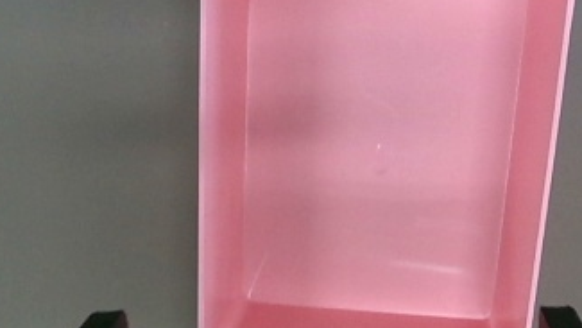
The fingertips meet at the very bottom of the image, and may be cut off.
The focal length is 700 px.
The approach-axis offset between the TCP and the pink bin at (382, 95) is 40.0 centimeters.
The off-center distance of the pink bin from the gripper centerline is 1.6 centimeters right.
